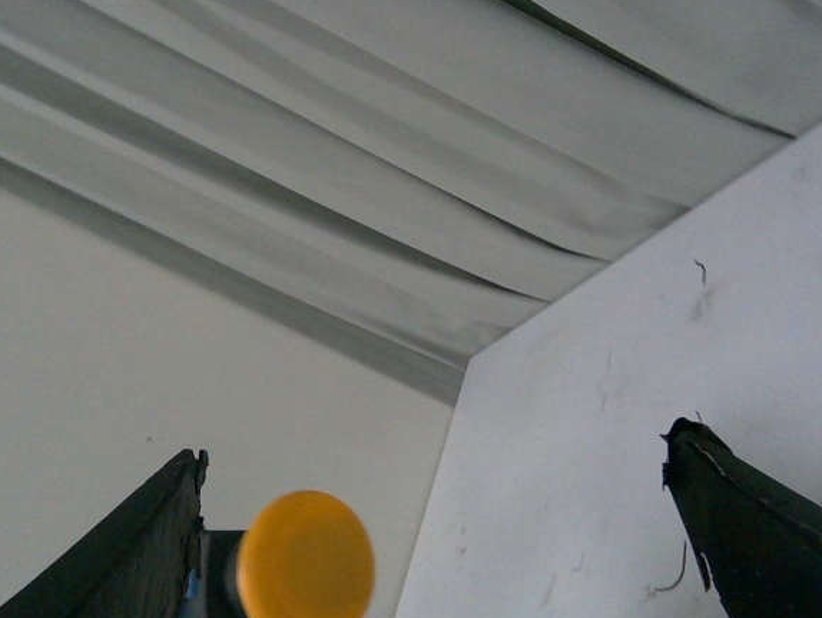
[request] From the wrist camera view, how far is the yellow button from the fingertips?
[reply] roughly 6 centimetres
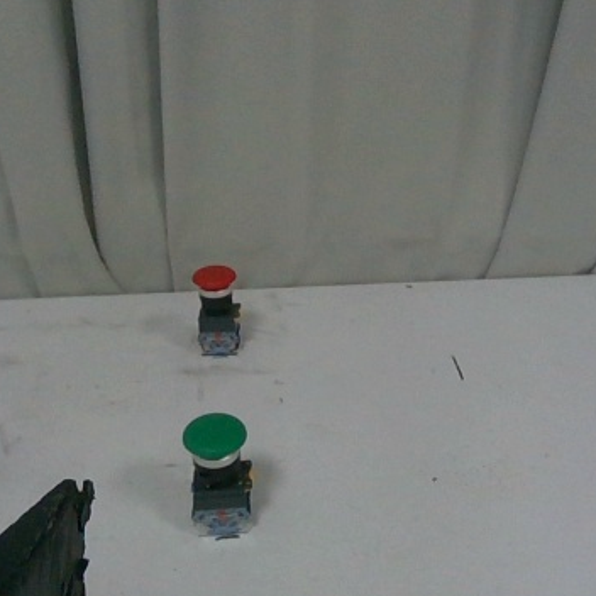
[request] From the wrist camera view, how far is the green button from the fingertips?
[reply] roughly 32 centimetres
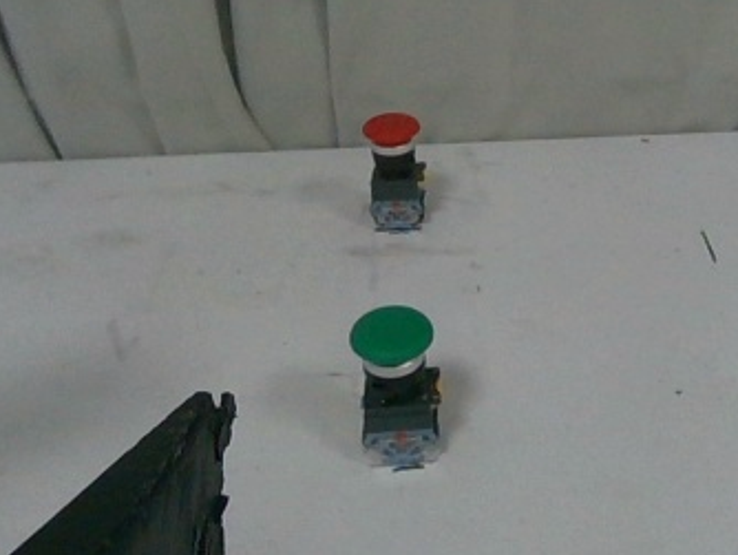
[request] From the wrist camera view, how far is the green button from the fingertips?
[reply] roughly 33 centimetres
